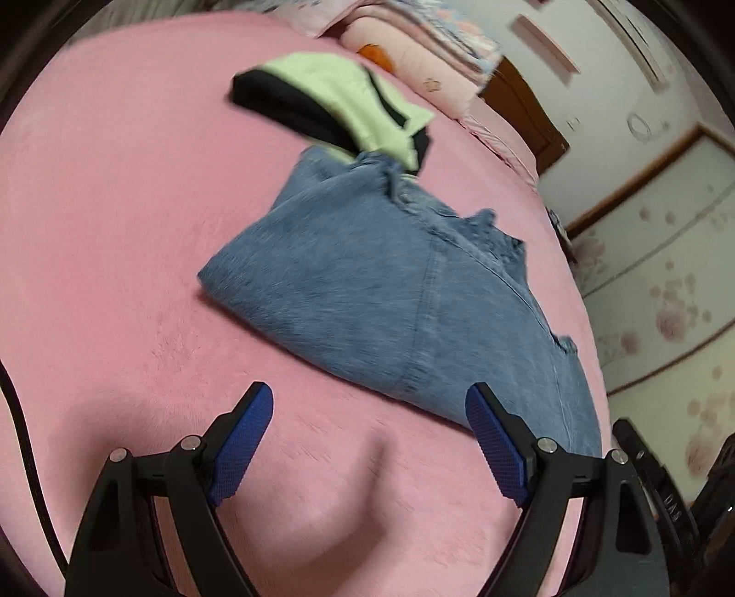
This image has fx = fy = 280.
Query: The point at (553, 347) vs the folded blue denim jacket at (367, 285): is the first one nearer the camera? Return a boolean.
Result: false
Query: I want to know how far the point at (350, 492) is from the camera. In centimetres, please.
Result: About 12.3 centimetres from the camera.
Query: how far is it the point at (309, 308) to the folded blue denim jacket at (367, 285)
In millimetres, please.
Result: About 55 millimetres, straight-line.
